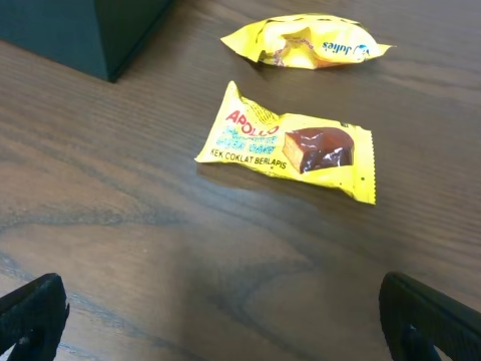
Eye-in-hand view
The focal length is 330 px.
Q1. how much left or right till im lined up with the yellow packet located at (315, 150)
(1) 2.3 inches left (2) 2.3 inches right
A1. 2

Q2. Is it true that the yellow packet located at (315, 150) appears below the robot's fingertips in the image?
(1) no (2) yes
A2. 1

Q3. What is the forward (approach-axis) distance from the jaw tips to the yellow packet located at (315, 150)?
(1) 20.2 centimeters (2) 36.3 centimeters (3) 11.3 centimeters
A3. 3

